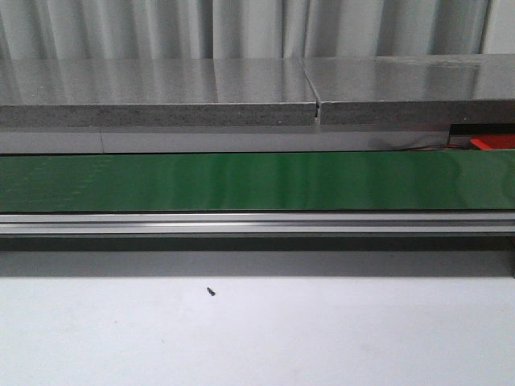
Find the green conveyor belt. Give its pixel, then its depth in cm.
(401, 179), 41.4 cm
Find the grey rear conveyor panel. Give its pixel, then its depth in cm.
(154, 140), 68.9 cm
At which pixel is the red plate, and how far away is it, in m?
(484, 141), 0.653 m
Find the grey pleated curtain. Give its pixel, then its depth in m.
(30, 30), 1.273 m
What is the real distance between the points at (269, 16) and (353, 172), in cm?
89.0
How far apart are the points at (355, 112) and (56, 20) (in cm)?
106.0
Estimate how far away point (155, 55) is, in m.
1.248
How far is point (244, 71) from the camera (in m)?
1.282
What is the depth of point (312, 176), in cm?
42.7
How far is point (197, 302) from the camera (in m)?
0.350
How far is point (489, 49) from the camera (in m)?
1.175
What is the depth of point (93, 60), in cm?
133.6
